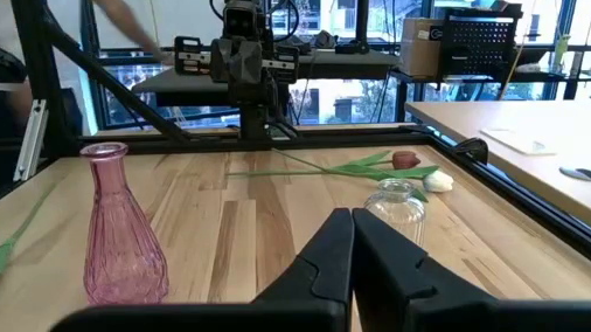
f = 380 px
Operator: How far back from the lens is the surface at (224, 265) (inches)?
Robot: 16.1 in
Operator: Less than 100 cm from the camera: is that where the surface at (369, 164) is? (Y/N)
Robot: Y
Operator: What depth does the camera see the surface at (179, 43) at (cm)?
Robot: 58.1 cm
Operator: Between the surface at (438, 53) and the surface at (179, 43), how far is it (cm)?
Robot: 225.4 cm
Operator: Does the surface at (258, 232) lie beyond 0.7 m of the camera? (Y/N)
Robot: N
